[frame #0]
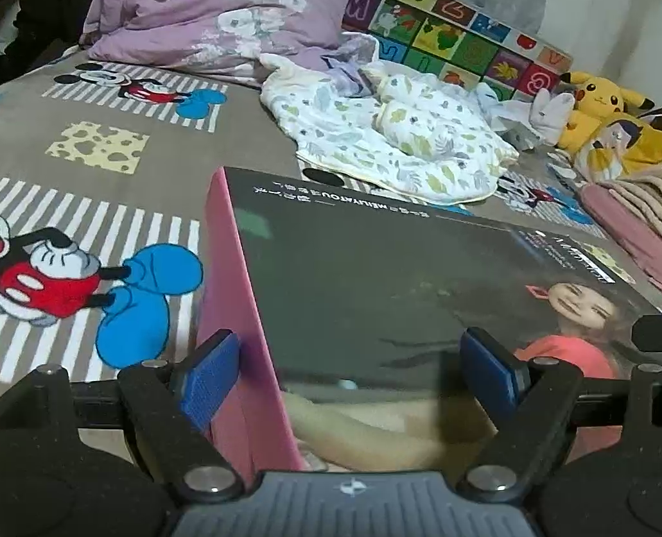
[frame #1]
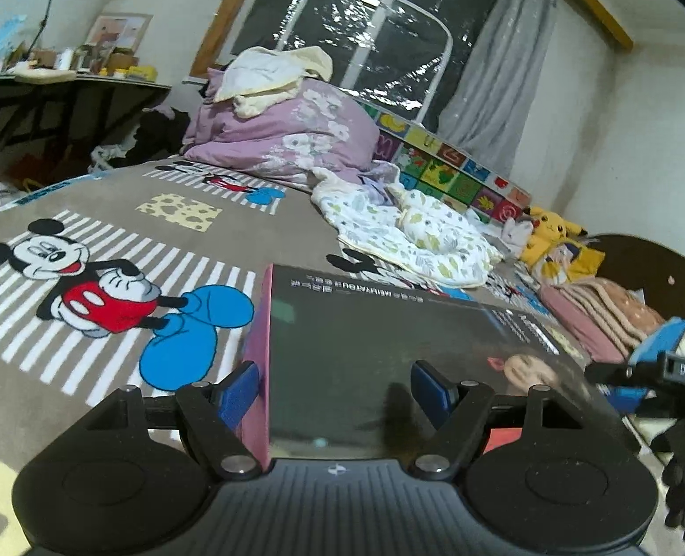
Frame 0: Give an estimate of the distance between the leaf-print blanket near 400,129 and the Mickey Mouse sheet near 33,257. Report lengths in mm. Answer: Around 761 millimeters, point to point.
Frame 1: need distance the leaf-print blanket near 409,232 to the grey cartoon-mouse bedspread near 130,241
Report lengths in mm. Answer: They're about 697 millimeters apart.
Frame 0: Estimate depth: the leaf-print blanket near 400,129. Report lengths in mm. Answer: Maybe 965 millimeters.
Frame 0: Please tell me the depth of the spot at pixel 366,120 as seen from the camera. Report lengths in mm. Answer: It's roughly 1022 millimeters from the lens.
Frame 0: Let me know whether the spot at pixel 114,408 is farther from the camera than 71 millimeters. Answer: Yep
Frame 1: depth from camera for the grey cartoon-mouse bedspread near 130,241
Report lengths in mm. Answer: Maybe 389 millimeters.
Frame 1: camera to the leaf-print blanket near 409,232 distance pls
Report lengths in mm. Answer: Approximately 892 millimeters.
